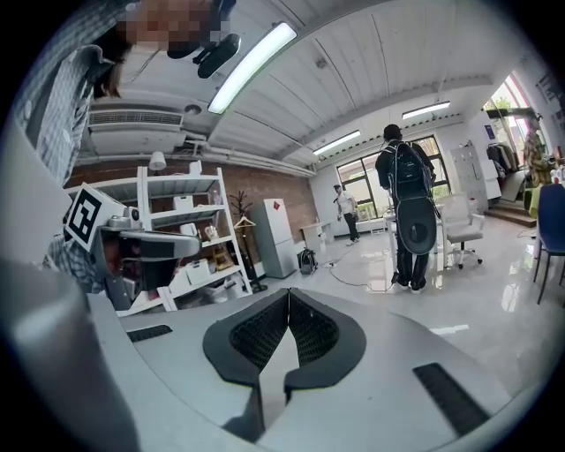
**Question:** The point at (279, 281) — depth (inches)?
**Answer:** approx. 93.3 in

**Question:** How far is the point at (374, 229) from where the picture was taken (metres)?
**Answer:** approx. 3.703 m

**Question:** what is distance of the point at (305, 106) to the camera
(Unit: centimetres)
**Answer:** approx. 185.4 cm

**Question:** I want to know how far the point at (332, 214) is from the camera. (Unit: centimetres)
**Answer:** approx. 474.7 cm

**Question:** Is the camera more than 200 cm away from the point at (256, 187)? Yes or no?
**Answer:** yes

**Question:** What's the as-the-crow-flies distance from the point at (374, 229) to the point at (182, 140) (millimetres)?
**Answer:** approx. 4982 mm

